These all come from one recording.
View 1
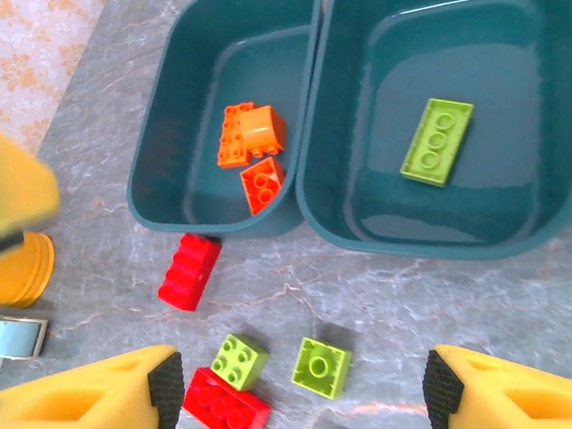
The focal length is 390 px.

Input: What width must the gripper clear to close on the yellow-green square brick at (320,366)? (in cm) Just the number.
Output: 3.5
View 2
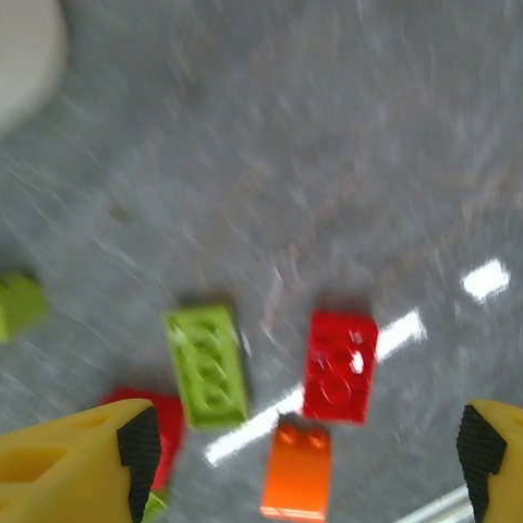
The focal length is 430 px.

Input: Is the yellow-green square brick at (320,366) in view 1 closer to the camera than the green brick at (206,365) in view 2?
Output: nope
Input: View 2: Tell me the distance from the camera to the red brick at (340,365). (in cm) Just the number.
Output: 20.1
